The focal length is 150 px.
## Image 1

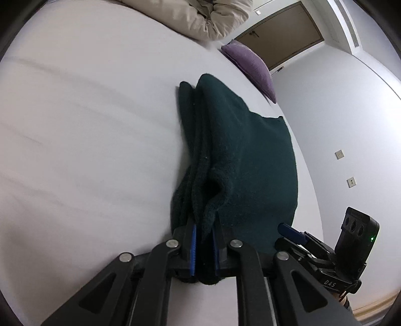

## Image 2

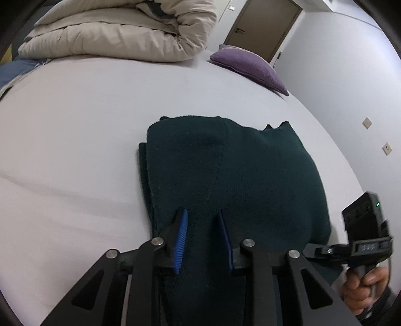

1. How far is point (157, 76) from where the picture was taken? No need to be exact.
28 cm
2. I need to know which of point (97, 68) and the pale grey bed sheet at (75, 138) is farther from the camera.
point (97, 68)
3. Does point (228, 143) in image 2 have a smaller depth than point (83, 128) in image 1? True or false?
false
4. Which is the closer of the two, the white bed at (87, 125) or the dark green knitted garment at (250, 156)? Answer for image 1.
the white bed
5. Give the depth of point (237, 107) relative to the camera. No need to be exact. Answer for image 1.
18 cm
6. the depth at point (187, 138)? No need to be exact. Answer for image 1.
15 cm
